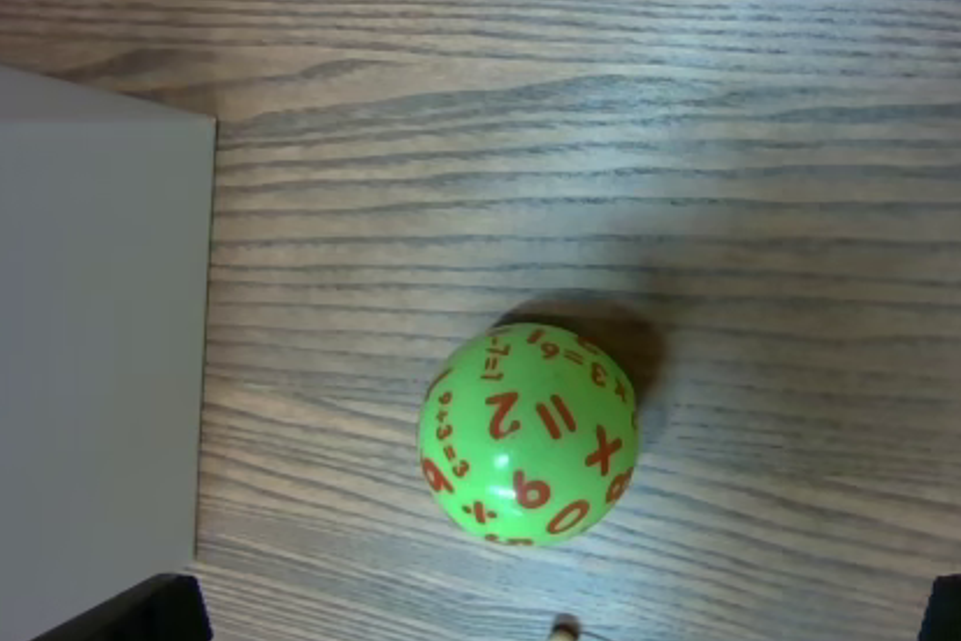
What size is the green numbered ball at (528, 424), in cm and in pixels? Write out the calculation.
True size ≈ 6.1 cm
Edge pixels: (528, 323), (528, 544)
Size in pixels = 544 - 323 = 221 px
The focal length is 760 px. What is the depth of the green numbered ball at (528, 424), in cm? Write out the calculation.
Distance from the camera = focal length × true size / size in pixels = 760 × 6.1 / 221 = 21.0 cm
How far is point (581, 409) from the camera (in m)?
0.199
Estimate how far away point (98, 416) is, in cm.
24.1
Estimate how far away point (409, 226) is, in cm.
25.2
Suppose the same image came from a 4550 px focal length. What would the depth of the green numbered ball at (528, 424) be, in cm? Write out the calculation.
Distance from the camera = focal length × true size / size in pixels = 4550 × 6.1 / 221 = 125.6 cm
